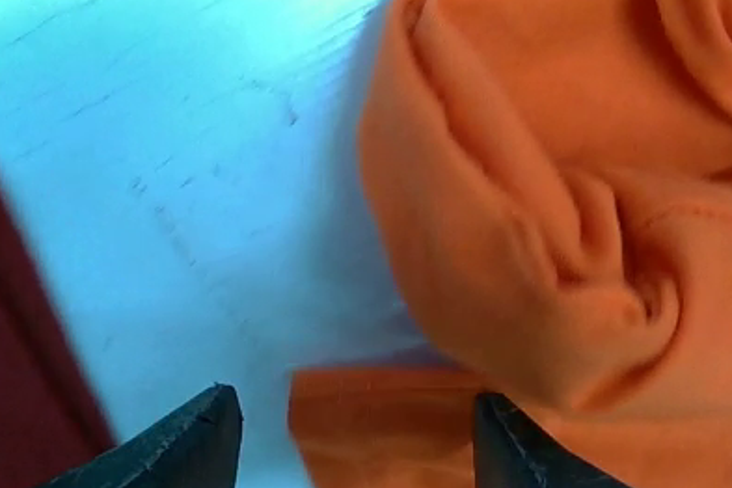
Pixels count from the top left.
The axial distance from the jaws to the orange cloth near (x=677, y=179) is 3 centimeters.
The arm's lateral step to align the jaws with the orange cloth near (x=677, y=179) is 6 centimeters to the right.
